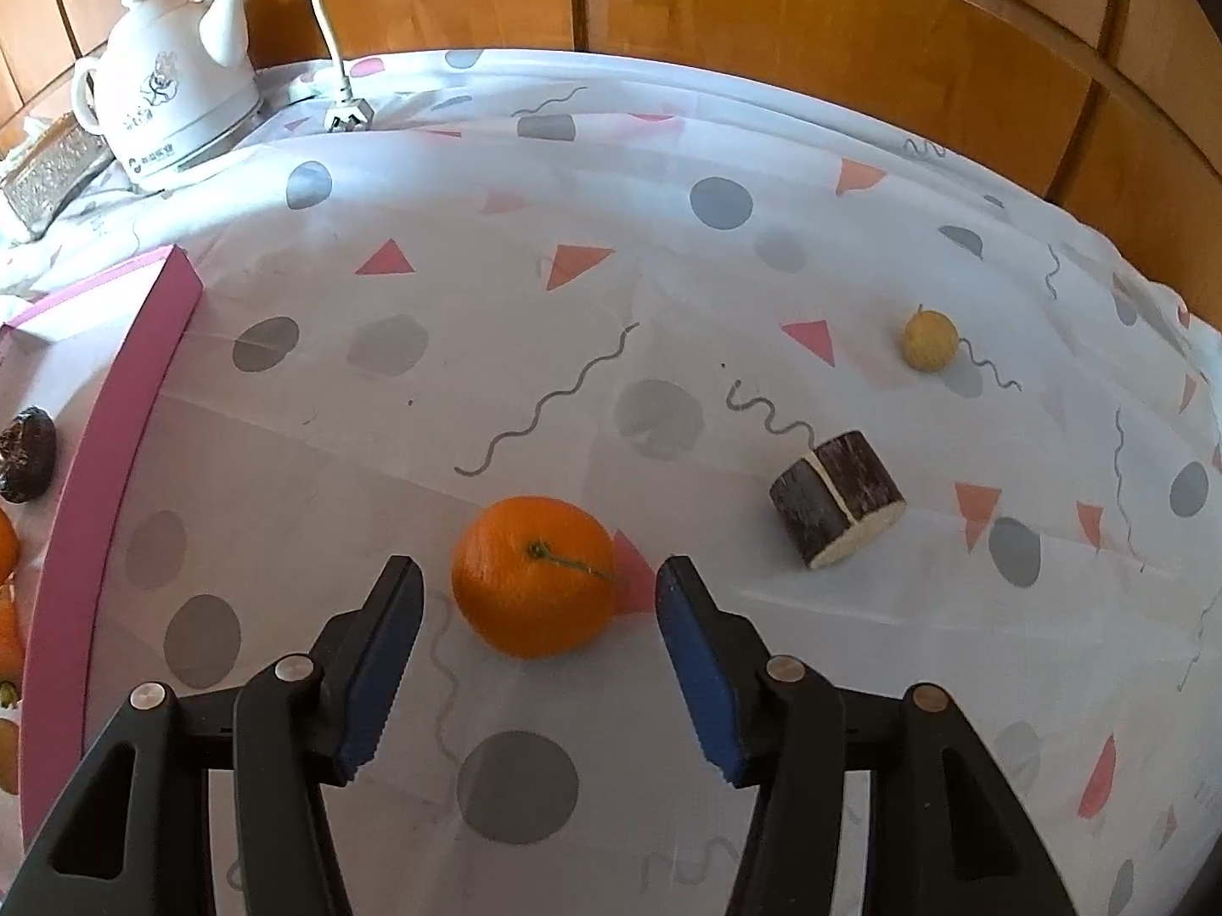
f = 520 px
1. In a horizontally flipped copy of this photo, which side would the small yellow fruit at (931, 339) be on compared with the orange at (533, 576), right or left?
left
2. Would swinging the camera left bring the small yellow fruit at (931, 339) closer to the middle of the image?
no
